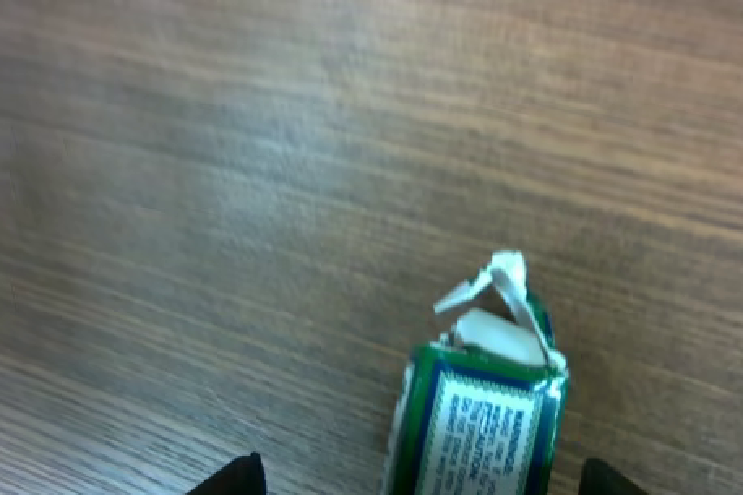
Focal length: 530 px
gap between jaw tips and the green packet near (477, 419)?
2 cm from the fingertips.

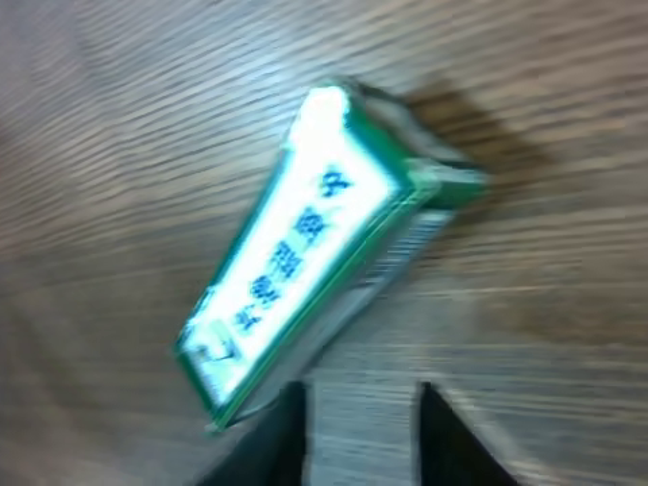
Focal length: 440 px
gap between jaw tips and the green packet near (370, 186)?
5 cm from the fingertips.

